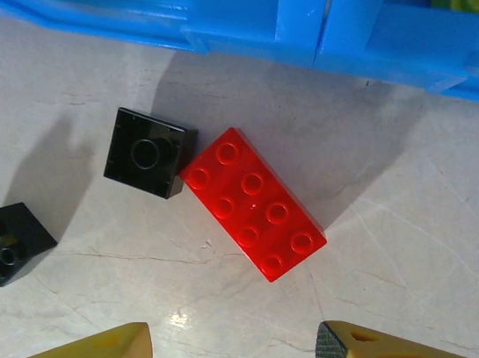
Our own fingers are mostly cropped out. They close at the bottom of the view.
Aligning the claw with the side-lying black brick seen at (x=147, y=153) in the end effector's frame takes 37 mm to the left and 29 mm up.
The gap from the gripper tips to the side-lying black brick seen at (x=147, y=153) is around 90 mm.
